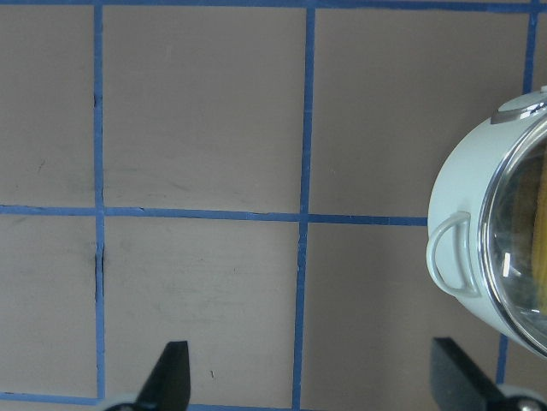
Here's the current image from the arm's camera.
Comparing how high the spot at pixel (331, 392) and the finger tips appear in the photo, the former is lower.
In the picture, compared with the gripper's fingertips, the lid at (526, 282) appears higher.
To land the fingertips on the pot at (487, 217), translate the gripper 15.6 cm right, 3.2 cm up and 15.8 cm forward.
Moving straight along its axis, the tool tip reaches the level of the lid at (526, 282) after 22.8 cm.
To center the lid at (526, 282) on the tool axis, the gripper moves 23.7 cm right and 4.2 cm down.
